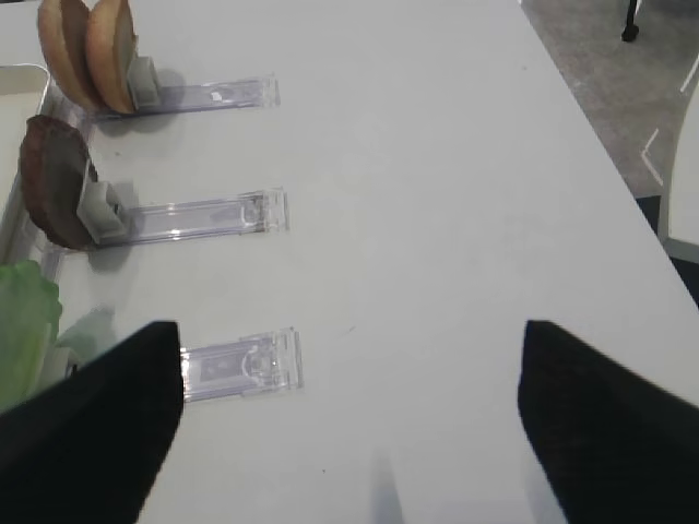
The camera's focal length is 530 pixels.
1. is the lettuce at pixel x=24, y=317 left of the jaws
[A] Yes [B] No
[A]
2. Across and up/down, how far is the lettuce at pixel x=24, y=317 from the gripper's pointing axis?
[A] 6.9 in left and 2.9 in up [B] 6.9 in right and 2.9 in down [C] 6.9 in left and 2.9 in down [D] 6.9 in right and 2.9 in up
[C]
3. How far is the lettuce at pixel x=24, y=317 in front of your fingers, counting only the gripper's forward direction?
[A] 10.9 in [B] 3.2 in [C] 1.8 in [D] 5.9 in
[D]
